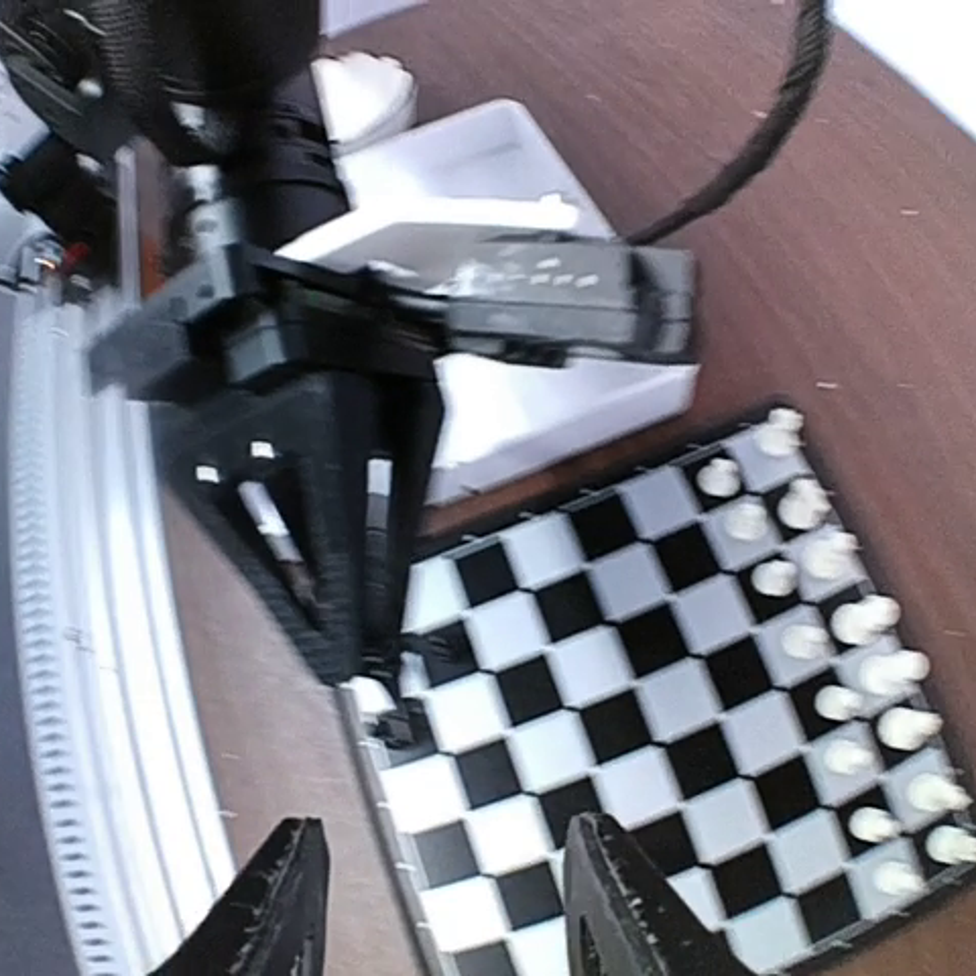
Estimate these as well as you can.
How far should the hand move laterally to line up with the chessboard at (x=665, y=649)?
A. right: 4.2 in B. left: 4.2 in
A. right: 4.2 in
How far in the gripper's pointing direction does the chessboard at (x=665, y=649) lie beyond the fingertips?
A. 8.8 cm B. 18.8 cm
B. 18.8 cm
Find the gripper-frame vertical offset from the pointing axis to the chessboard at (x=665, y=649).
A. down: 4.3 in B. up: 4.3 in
A. down: 4.3 in
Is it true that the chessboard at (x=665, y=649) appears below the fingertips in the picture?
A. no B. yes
A. no
